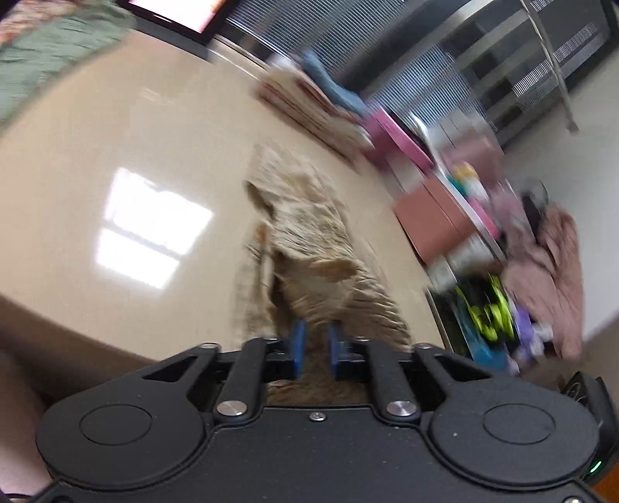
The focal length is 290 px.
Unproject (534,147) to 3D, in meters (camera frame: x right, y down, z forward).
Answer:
(0.989, -0.489, 0.971)

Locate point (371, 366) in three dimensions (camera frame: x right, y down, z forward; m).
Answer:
(0.016, 0.034, 0.081)

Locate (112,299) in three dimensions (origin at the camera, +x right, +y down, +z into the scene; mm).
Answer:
(-107, 23, 122)

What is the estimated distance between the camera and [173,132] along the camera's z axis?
9.49 inches

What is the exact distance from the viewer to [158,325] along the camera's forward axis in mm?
135

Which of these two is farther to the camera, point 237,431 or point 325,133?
point 325,133

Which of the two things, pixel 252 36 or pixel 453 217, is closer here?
pixel 453 217

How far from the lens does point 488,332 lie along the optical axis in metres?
0.436

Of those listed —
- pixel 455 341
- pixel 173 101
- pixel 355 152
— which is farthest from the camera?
pixel 355 152

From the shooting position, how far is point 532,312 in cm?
62.9

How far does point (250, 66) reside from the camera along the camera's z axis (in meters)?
0.585

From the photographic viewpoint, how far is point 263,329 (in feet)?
0.598

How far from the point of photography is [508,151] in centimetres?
102.1

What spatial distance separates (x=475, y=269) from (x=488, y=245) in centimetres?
6.1

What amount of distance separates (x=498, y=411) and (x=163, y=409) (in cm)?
7.9

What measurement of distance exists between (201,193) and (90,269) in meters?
0.121

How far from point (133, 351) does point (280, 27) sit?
0.834 m

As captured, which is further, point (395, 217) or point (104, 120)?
point (395, 217)

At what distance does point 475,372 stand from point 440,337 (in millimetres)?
366

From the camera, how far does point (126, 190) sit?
165 mm

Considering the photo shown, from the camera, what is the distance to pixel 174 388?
2.49 inches

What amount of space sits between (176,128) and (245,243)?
0.147 m

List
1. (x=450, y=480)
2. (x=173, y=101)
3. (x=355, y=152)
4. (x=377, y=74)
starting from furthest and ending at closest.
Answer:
(x=377, y=74) > (x=355, y=152) > (x=173, y=101) > (x=450, y=480)
